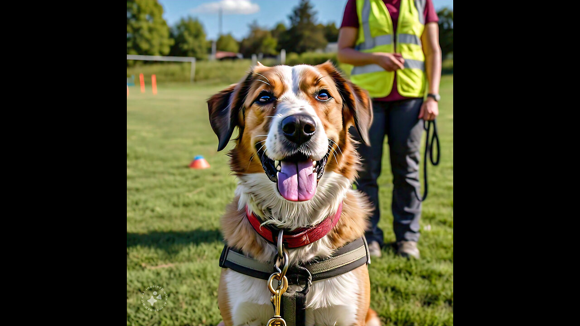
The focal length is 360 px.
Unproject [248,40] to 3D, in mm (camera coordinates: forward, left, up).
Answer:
(18047, 2078, 6234)

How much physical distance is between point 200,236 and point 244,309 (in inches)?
79.2

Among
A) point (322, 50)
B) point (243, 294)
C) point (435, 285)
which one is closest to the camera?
point (243, 294)

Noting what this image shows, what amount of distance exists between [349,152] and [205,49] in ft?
58.1

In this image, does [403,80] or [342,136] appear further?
[403,80]

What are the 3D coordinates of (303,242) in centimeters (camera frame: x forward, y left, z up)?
(192, -7, -43)

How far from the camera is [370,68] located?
3287 millimetres

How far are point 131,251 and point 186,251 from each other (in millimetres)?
528

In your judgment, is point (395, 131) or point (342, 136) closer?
point (342, 136)

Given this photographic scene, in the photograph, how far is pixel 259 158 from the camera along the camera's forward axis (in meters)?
1.93

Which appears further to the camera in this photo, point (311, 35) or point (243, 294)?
point (311, 35)

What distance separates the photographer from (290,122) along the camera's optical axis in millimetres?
1710

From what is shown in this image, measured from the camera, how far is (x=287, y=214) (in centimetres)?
200

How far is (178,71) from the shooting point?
19.4 meters

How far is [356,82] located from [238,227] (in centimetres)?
199

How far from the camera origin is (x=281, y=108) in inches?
74.4

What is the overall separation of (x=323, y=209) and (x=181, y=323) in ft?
4.59

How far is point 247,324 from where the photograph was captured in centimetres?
194

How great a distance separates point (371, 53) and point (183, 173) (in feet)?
13.8

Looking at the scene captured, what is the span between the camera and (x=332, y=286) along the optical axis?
1.91 m

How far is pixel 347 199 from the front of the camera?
2.22 meters

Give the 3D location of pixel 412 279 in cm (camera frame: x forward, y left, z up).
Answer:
(305, -105, -100)

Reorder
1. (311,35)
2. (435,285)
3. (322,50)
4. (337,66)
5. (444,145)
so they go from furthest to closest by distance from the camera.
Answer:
1. (444,145)
2. (311,35)
3. (322,50)
4. (435,285)
5. (337,66)
